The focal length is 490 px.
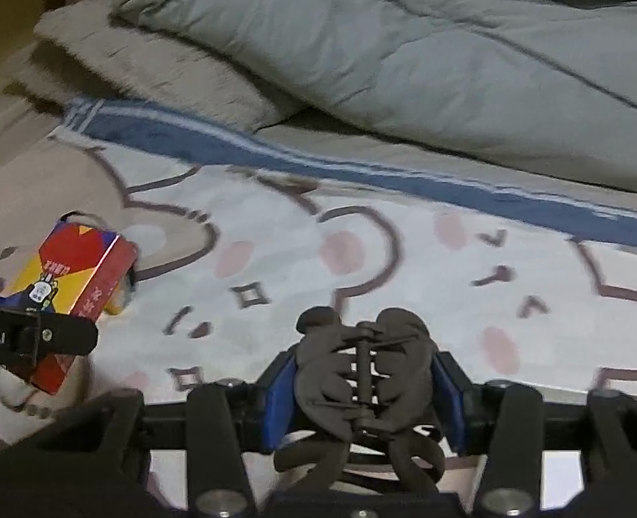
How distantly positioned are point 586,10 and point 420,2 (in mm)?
291

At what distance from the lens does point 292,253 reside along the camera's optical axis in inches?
18.08

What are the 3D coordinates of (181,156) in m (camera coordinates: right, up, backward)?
(-0.172, 0.126, -0.583)

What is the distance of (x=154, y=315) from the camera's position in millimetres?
421

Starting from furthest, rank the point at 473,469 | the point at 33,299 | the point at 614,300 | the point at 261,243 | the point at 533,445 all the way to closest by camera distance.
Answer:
the point at 261,243 > the point at 614,300 > the point at 473,469 > the point at 33,299 > the point at 533,445

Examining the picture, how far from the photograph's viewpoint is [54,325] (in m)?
0.170

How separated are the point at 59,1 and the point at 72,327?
44.33 inches

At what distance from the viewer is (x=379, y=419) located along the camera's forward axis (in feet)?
0.409

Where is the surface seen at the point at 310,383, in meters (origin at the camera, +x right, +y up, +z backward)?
(-0.002, -0.033, -0.127)

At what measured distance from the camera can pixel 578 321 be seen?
37.8 centimetres

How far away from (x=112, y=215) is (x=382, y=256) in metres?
0.303

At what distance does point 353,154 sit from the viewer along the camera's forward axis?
0.634m

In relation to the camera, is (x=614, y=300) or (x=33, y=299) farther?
(x=614, y=300)

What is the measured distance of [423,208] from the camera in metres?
0.464

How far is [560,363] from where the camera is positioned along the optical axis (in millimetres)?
354

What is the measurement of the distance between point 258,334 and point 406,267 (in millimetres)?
142

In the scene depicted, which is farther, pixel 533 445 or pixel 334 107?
pixel 334 107

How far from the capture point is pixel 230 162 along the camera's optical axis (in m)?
0.577

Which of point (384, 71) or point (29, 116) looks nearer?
point (384, 71)

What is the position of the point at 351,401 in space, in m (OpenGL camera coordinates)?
(0.008, -0.038, -0.126)

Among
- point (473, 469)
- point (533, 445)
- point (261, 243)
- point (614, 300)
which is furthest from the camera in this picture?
point (261, 243)

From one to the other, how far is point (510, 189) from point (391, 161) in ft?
0.521

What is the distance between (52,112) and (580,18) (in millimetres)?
886
